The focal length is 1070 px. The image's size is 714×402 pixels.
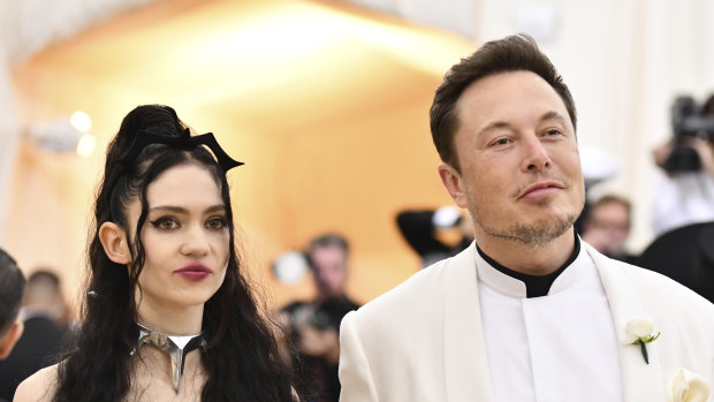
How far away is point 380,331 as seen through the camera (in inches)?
102

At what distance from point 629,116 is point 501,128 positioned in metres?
5.40

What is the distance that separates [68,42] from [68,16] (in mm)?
189

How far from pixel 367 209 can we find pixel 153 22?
3041 mm

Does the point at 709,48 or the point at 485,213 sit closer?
the point at 485,213

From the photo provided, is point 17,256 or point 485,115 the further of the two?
point 17,256

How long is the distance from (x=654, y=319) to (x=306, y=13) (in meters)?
5.51

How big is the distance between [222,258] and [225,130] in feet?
21.9

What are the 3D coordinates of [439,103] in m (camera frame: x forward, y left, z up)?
(2.73, -0.21, 0.25)

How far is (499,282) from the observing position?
2617mm

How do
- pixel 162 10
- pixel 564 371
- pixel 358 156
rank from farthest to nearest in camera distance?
pixel 358 156 > pixel 162 10 > pixel 564 371

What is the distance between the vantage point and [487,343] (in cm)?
253

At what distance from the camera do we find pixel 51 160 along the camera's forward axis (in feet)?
25.6

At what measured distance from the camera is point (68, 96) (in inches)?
312

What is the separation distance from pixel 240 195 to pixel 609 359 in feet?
23.0

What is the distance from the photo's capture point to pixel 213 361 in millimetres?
2600

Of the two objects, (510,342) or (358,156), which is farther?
(358,156)

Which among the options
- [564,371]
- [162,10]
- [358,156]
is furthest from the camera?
[358,156]

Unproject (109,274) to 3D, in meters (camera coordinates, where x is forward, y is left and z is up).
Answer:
(2.65, 0.61, -0.18)

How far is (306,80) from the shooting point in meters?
8.88

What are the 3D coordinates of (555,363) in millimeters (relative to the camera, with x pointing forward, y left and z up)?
(2451, -457, -374)

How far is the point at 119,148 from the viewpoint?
269 cm

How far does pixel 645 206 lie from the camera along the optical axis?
7.61m
